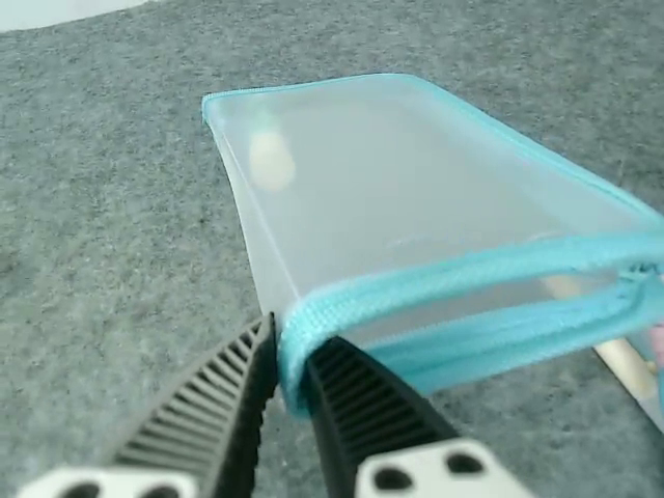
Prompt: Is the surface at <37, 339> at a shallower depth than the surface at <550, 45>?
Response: yes

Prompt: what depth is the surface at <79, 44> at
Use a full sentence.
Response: From the lens, the surface at <79, 44> is about 31.6 centimetres away.

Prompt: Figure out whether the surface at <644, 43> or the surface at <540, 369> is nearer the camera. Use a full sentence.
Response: In the depth comparison of the surface at <540, 369> and the surface at <644, 43>, the closer one is the surface at <540, 369>.

